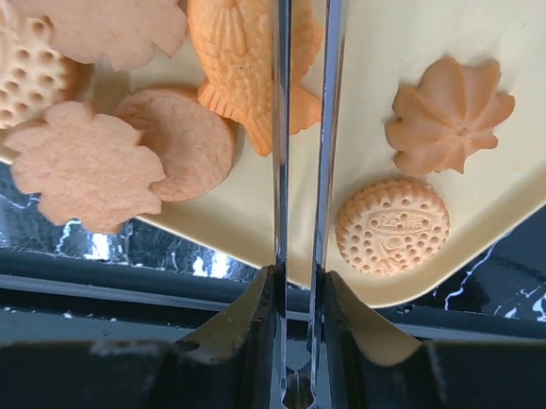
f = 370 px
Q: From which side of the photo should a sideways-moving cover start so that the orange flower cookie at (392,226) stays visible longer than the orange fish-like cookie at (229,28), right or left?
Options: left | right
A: left
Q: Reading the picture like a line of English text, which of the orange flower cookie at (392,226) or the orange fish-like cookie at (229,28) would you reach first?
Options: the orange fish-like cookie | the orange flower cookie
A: the orange fish-like cookie
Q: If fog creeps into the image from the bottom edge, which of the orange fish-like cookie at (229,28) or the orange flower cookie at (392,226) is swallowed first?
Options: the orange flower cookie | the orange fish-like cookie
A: the orange flower cookie
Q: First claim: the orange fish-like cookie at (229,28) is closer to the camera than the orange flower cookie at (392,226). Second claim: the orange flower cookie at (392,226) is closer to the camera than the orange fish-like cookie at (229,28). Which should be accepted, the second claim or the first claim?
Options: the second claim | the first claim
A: the first claim
